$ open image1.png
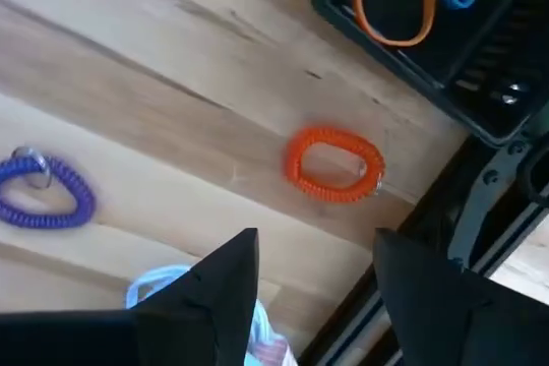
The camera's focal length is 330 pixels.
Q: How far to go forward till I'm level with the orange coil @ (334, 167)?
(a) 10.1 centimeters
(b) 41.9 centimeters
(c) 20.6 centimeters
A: (a) 10.1 centimeters
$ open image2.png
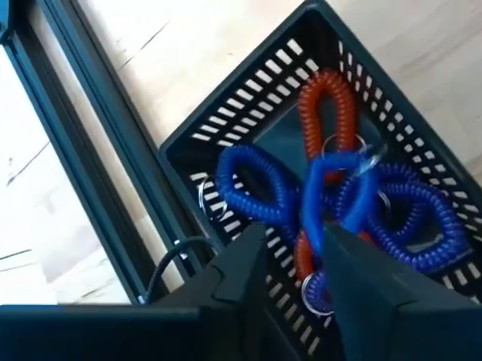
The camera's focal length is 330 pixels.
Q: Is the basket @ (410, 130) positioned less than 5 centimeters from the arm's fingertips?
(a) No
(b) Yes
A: (a) No
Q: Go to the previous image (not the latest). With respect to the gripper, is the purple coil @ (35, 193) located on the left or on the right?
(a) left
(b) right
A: (a) left
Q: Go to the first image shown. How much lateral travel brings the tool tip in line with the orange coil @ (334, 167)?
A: 1.6 centimeters right
